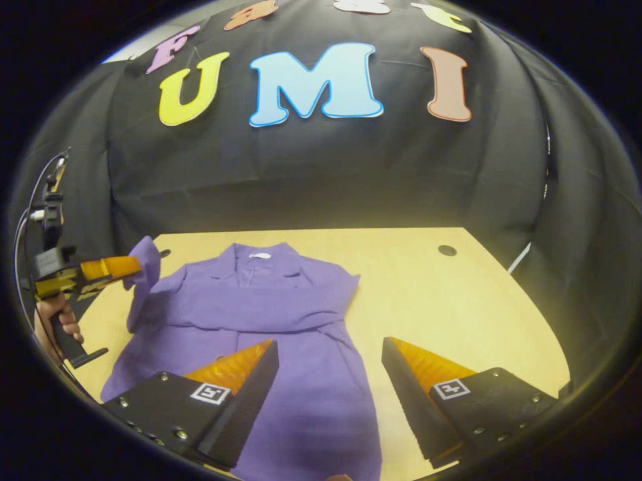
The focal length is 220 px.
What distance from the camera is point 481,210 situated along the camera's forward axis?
21.60 inches

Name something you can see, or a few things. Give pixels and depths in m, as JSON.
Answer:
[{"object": "pale wooden table", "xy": [434, 300], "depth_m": 0.361}]

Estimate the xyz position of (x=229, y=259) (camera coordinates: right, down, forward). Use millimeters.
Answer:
(-227, 52, 495)

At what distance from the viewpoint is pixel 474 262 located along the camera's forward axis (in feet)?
1.47

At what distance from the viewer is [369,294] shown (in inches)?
15.62

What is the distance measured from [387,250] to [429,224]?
0.21 meters

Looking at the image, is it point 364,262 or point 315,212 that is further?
point 315,212

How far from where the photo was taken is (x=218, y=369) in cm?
9.1

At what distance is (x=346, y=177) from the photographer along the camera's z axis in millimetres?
552

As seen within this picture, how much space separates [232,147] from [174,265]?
416 millimetres

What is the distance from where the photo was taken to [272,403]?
0.20 metres

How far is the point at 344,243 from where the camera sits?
1.860 feet

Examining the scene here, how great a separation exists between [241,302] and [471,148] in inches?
29.14

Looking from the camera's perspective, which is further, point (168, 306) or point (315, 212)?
point (315, 212)

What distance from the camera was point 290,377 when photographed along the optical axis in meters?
0.24

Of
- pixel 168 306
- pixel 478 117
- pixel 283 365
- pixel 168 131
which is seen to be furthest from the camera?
pixel 168 131

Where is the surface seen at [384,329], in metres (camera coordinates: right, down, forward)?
(0.106, 0.168, 0.318)

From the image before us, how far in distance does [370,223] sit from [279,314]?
0.42 m
